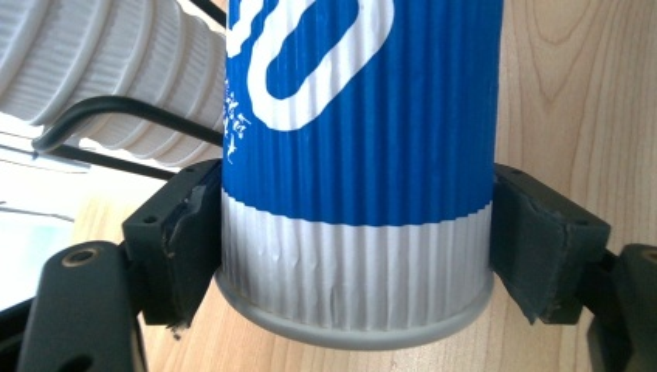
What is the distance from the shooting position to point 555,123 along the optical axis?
145mm

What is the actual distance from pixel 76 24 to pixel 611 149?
0.202m

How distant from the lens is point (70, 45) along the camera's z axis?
0.371 feet

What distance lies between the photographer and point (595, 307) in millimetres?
57

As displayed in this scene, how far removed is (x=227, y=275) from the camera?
0.074 m

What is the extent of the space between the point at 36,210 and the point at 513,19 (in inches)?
101.26

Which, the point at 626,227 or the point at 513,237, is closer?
the point at 513,237

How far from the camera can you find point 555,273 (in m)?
0.058

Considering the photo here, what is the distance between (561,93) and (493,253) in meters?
0.109

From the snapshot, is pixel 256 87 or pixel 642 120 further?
pixel 642 120

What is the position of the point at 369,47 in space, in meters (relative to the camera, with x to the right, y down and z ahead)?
(0.006, -0.021, 0.050)

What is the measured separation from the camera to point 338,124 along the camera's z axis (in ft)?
0.173

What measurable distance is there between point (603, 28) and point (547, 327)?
0.128m

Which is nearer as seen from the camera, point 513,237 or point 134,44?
point 513,237

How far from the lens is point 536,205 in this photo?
0.206 ft

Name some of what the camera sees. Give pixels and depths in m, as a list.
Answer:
- cup (357,155): 0.054 m

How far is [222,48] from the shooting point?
16.4cm

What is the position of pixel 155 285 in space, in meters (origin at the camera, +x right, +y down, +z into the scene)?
(-0.033, 0.019, 0.064)
